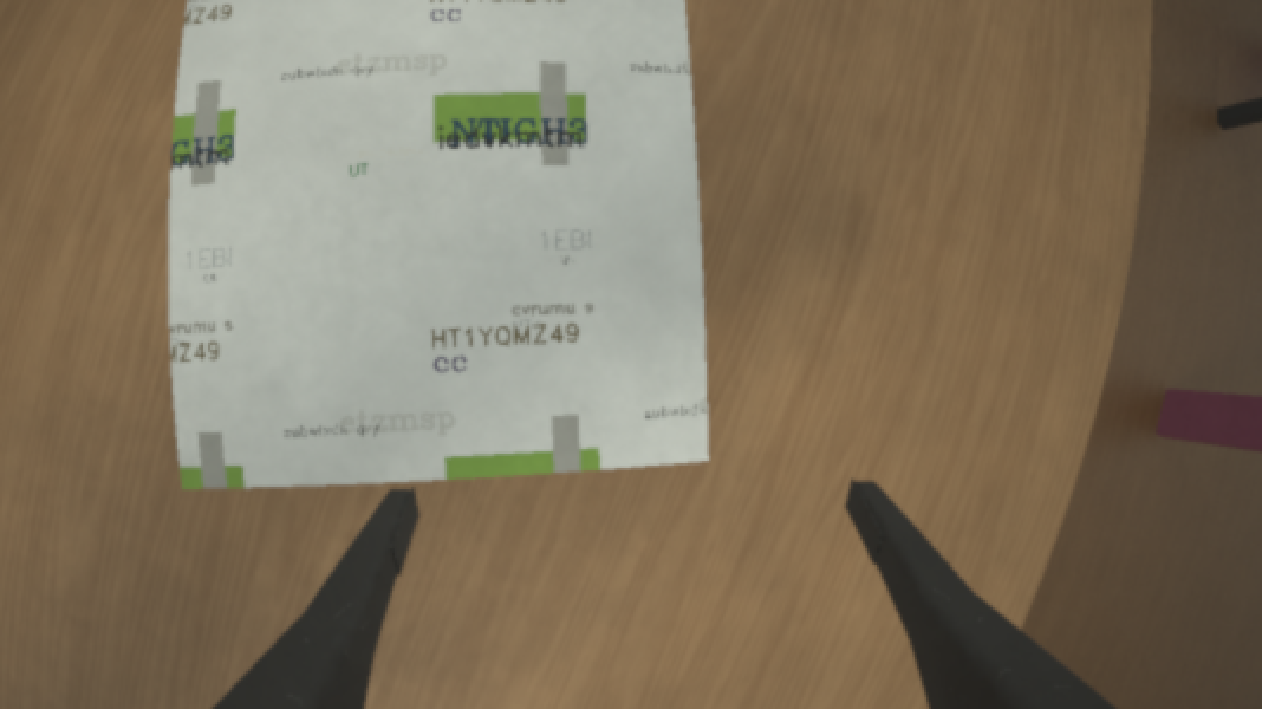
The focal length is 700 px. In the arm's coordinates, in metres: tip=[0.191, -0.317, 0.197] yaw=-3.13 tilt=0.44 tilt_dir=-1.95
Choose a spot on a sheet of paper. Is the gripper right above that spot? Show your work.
Sheet of paper: at (436, 154)
Going straight down, the gripper lands at: (572, 440)
Gap right in the image: about -0.051 m
Gap up in the image: about 0.110 m
Image right, in the arm's axes = (cos(yaw), sin(yaw)) = (cos(-3.13), sin(-3.13)) = (-1.000, -0.012)
Image up, in the arm's axes = (-sin(yaw), cos(yaw)) = (0.012, -1.000)
Move = gap right * image right + gap up * image up = -0.051 * (-1.000, -0.012) + 0.110 * (0.012, -1.000) = (0.052, -0.109) m
Goal = tip + move = (0.191, -0.317) + (0.052, -0.109) = (0.243, -0.426) m
Distance to move = sqrt(0.052^2 + (-0.109)^2) = 0.121 m
Lined up (within 0.02 m)? 0.121 >= 0.02, so no
